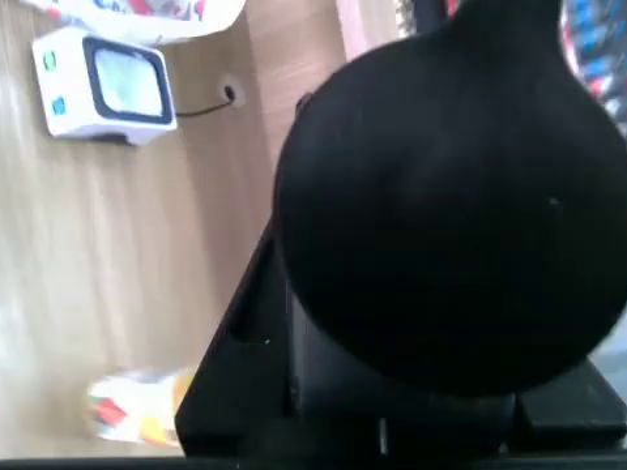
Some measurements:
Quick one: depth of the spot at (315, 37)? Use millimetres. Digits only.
523
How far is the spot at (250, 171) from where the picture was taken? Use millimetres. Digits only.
585
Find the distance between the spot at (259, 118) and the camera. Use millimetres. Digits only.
603
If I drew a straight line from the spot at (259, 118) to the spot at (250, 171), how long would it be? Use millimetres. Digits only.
81
